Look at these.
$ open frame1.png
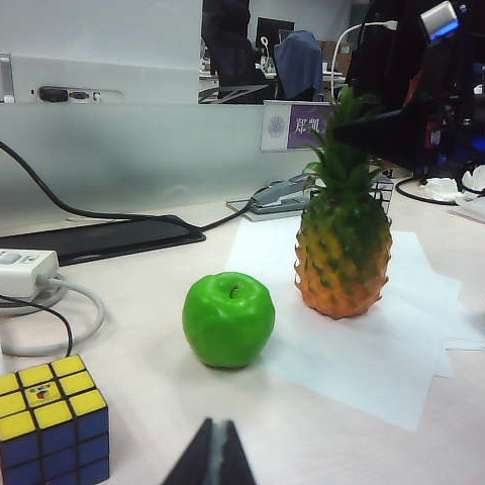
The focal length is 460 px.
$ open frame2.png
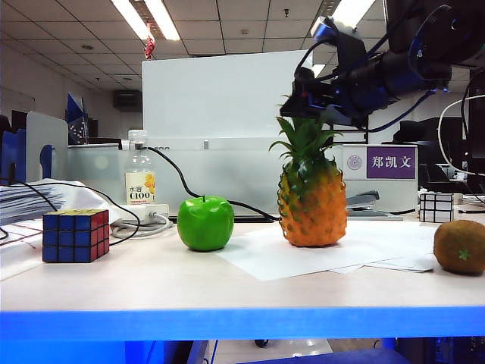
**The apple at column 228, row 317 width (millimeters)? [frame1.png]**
Roughly 76 mm

